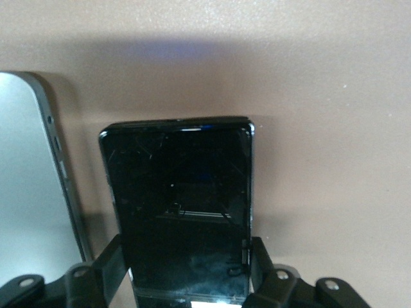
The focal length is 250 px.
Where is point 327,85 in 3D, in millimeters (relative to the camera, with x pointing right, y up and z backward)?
(55, 32, -112)

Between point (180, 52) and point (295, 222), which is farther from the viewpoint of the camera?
point (295, 222)

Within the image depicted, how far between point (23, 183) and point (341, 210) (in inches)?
6.59

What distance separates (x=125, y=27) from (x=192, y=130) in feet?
0.17

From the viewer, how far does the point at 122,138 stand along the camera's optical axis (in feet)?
0.37

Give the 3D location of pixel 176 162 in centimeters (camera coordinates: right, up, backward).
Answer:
(-1.4, -0.4, -11.5)

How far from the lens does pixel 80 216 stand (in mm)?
138

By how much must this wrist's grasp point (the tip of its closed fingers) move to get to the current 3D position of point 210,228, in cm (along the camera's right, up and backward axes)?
(1.3, 2.2, 3.7)

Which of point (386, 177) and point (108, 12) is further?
point (386, 177)

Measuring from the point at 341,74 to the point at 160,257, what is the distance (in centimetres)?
12.8

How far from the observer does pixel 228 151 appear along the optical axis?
112 millimetres

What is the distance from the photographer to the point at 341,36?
4.10 inches

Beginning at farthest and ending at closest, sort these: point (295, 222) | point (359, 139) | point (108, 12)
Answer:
point (295, 222) → point (359, 139) → point (108, 12)

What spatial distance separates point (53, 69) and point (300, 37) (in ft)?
0.35

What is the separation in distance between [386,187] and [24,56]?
0.617 feet

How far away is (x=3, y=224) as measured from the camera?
128 mm

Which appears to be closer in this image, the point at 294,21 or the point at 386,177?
the point at 294,21

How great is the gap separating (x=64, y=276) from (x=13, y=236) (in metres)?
0.05

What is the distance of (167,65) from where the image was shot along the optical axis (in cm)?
10.8

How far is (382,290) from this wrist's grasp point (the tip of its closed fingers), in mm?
133

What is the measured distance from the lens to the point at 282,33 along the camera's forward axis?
103 mm

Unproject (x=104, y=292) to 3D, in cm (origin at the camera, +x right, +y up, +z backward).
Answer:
(-4.8, -6.4, -11.4)

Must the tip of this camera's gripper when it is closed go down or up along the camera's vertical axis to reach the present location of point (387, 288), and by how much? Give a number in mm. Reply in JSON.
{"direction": "down", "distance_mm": 30}

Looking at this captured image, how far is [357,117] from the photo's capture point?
11.8 centimetres

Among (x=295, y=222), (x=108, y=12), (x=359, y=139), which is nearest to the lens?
(x=108, y=12)

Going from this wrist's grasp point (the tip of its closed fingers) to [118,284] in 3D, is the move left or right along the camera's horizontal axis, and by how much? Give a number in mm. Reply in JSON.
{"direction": "left", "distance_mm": 38}

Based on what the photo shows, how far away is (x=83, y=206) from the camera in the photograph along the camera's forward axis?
0.445ft
